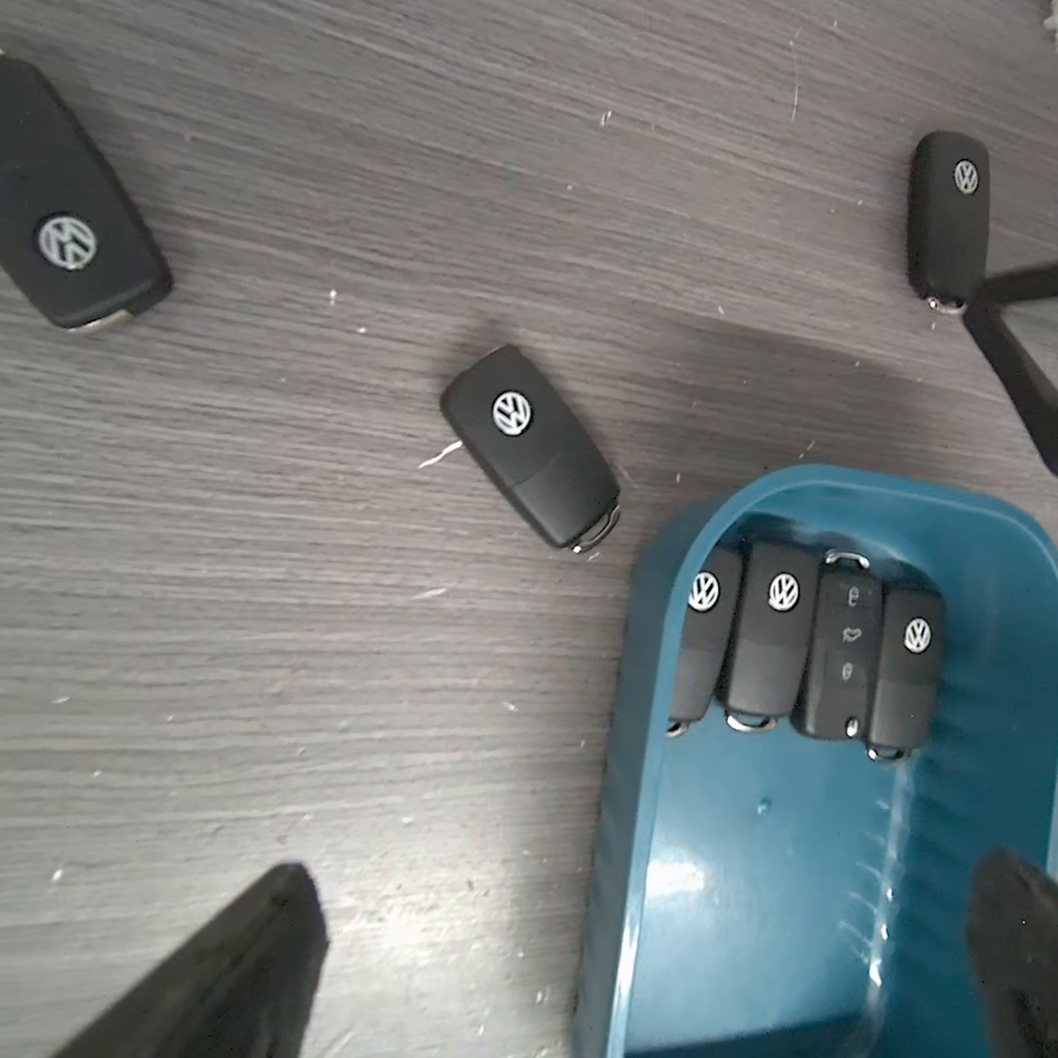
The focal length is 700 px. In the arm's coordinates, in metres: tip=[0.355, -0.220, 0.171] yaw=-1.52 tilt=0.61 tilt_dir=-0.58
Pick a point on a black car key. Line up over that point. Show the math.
Black car key: at (28, 177)
Spot straight below the gripper: (461, 678)
Gap right in the picture ≈ -0.114 m
Gap up in the picture ≈ 0.134 m
Picture right, in the arm's axes = (cos(yaw), sin(yaw)) = (cos(-1.52), sin(-1.52)) = (0.051, -0.999)
Picture up, in the arm's axes = (-sin(yaw), cos(yaw)) = (0.999, 0.051)
Move = gap right · picture right + gap up · picture up = -0.114 · (0.051, -0.999) + 0.134 · (0.999, 0.051) = (0.128, 0.121) m
Target = tip + move = (0.355, -0.220) + (0.128, 0.121) = (0.483, -0.099) m
Distance to move = √(0.128² + 0.121²) = 0.176 m
Already lined up (within 0.02 m)? 0.176 ≥ 0.02, so no
